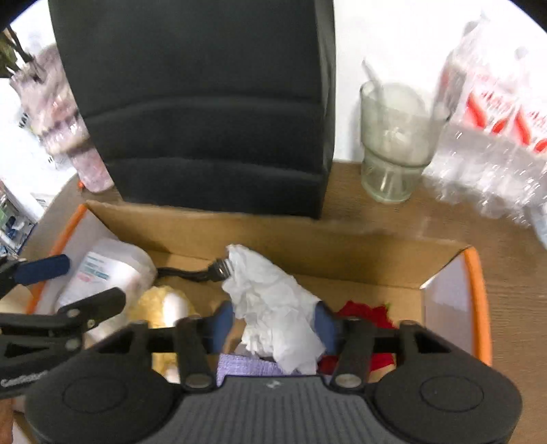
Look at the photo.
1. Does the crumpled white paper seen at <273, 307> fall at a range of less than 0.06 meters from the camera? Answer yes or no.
no
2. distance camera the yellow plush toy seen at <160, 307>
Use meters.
about 0.15 meters
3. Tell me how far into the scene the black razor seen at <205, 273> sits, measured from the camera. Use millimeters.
about 207 millimeters
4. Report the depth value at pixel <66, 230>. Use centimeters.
about 17 centimeters
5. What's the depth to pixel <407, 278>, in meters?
about 0.17 meters
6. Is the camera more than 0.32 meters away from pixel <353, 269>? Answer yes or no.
no
